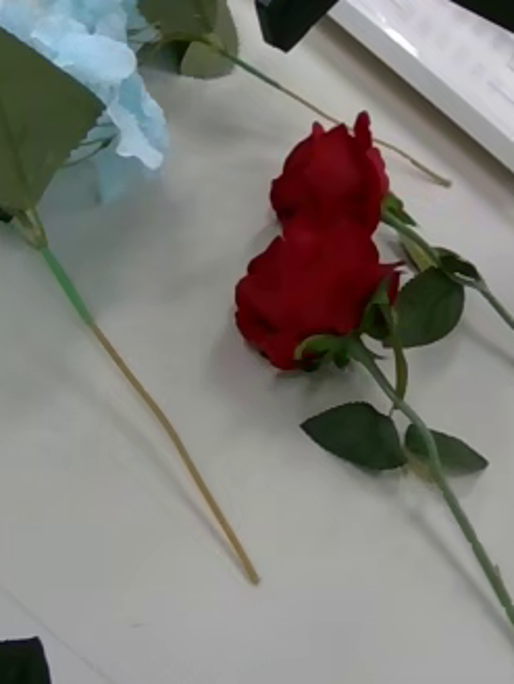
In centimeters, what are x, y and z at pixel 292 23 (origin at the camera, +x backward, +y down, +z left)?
(-24.4, -9.8, -1.1)

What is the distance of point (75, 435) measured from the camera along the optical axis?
367mm

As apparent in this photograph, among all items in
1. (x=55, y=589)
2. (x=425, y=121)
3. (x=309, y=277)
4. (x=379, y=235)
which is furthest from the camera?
(x=425, y=121)

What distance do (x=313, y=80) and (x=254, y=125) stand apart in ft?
0.305

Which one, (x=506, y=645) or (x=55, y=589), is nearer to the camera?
(x=55, y=589)

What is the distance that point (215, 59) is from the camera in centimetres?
51.6

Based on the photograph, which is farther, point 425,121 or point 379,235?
point 425,121

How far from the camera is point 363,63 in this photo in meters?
0.648

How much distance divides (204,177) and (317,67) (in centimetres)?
18.6

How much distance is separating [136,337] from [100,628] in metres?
0.136

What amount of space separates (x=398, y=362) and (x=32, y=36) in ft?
0.773

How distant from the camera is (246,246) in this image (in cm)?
47.4

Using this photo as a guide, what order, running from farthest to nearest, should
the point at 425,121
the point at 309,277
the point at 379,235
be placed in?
the point at 425,121, the point at 379,235, the point at 309,277

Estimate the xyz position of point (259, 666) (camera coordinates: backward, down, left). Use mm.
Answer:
(-344, 130, -2)

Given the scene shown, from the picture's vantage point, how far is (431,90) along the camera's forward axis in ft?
2.027

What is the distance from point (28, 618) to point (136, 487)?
68 mm

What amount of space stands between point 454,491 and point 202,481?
0.143 meters

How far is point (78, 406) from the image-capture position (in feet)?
1.230

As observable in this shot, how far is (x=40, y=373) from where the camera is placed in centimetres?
37.6

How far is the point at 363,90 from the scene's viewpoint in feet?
2.048

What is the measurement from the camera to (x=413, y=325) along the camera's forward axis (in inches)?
19.29

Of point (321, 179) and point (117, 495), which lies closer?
point (117, 495)

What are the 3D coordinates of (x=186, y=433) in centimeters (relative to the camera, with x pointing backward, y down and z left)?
(-39.0, 4.1, 3.2)
